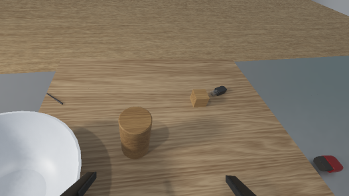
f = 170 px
Can you tell how far the cylinder at pixel x=135, y=132 is from the camera?
Answer: About 21.6 centimeters
Depth to the bowl at pixel x=10, y=162, please.
Answer: About 22.7 centimeters
Which has the larger distance to the camera, the plug at pixel x=218, y=91 or the surface at x=141, y=51?
Answer: The surface at x=141, y=51
depth of the surface at x=288, y=47 relative to the cube at pixel x=199, y=98, how much more
Answer: About 183.1 centimeters
From where this photo was taken, how far away is the surface at x=0, y=91?
Answer: About 31.1 centimeters
Compare the depth of the surface at x=71, y=51 and the surface at x=39, y=82; which is closer to the camera?
Answer: The surface at x=39, y=82
The cylinder at pixel x=135, y=132 to the plug at pixel x=218, y=91, how far?
Answer: About 24.7 centimeters
